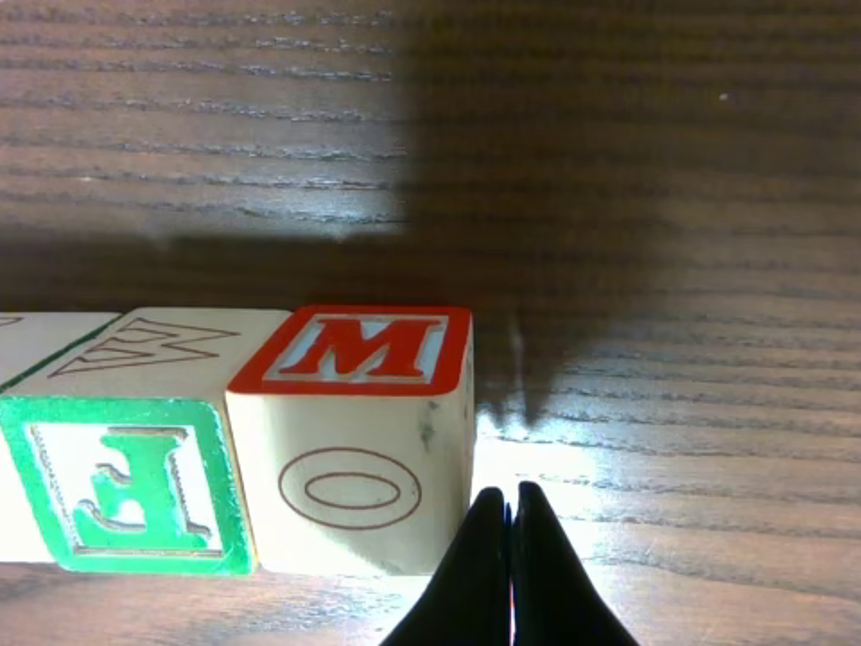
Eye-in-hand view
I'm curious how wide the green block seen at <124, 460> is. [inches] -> 1.1 in
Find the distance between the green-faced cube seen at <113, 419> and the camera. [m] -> 0.074 m
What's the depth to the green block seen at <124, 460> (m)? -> 0.076 m
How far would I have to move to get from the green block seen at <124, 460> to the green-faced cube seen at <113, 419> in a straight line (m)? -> 0.006 m
